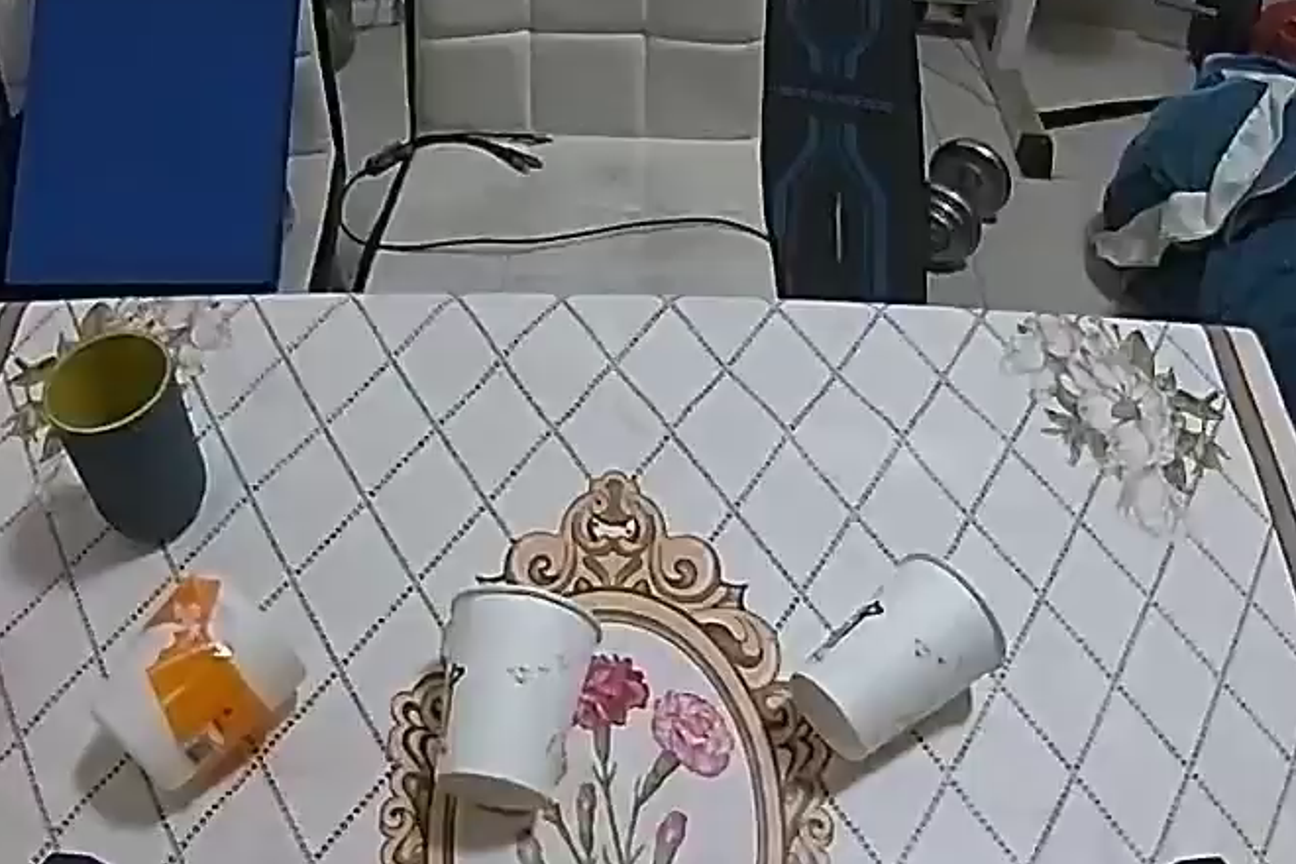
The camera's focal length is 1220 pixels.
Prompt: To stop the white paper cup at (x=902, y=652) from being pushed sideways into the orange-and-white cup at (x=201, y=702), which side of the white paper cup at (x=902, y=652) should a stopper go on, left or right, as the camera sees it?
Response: left

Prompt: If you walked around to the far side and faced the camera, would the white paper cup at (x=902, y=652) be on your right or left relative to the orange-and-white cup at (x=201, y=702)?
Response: left

